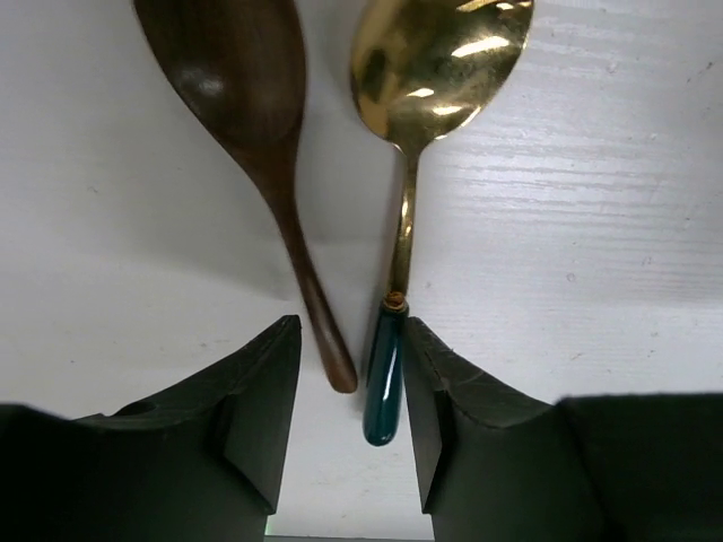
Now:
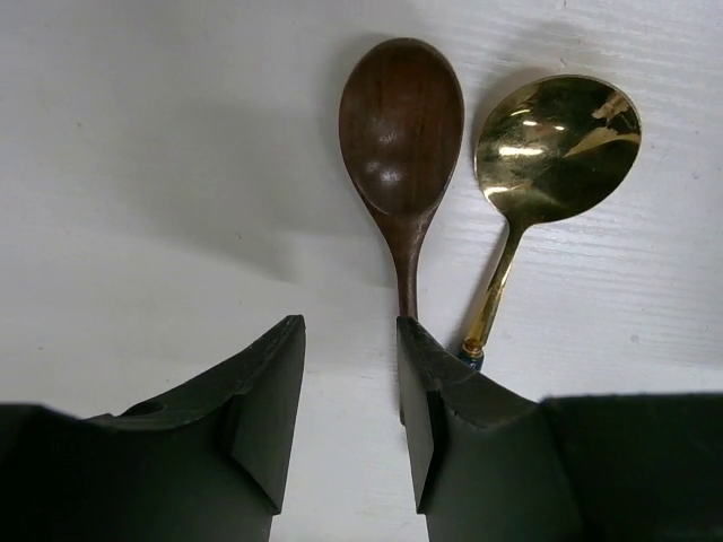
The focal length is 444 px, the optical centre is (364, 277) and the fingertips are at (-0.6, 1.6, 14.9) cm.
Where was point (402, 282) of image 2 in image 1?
[287, 231]
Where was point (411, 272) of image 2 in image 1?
[292, 217]
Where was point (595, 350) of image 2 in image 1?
[529, 294]
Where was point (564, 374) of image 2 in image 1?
[499, 324]
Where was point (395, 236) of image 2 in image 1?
[262, 174]
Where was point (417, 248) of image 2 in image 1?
[290, 187]
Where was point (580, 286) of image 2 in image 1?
[497, 220]
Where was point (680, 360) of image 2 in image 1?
[626, 299]
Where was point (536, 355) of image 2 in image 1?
[463, 304]
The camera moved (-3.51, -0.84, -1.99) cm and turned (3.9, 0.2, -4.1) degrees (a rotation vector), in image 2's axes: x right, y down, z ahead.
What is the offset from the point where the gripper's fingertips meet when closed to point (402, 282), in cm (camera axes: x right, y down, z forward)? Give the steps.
In image 1: (287, 231)
Lens distortion: small
Corrected for the turn = (287, 231) rotated by (-3.9, -0.2, 4.1) degrees = (288, 256)
Disparity in x = 288 - 402 = -114 px
Pixels from centre = 288 - 364 = -76 px
Depth = (focal length * move right - pixels from centre * move ahead) / disparity = (444 * (-3.51) - (-76) * (-1.99)) / (-114) = (-1558.44 - 151.24) / (-114) = -1709.68 / (-114) = 15.0 cm
Right of the camera = (x - centre x) * depth / focal length = (402 - 364) * 15.0 / 444 = 1.3 cm
Down from the camera = (y - centre y) * depth / focal length = (282 - 277) * 15.0 / 444 = 0.2 cm
From the fingertips = (right, down, depth) - fingertips = (1.3, 0.2, 15.0) - (-0.6, 1.6, 14.9) = (1.9, -1.4, 0.1) cm
Is that point where the fingertips would close? maybe
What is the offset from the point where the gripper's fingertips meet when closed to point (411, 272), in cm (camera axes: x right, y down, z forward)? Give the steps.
In image 1: (292, 217)
Lens distortion: small
Corrected for the turn = (292, 217) rotated by (-3.9, -0.2, 4.1) degrees = (294, 242)
Disparity in x = 294 - 411 = -117 px
Pixels from centre = 294 - 364 = -70 px
Depth = (focal length * move right - pixels from centre * move ahead) / disparity = (444 * (-3.51) - (-70) * (-1.99)) / (-117) = (-1558.44 - 139.3) / (-117) = -1697.74 / (-117) = 14.5 cm
Right of the camera = (x - centre x) * depth / focal length = (411 - 364) * 14.5 / 444 = 1.5 cm
Down from the camera = (y - centre y) * depth / focal length = (272 - 277) * 14.5 / 444 = -0.2 cm
From the fingertips = (right, down, depth) - fingertips = (1.5, -0.2, 14.5) - (-0.6, 1.6, 14.9) = (2.1, -1.8, -0.4) cm
Is that point where the fingertips would close? maybe
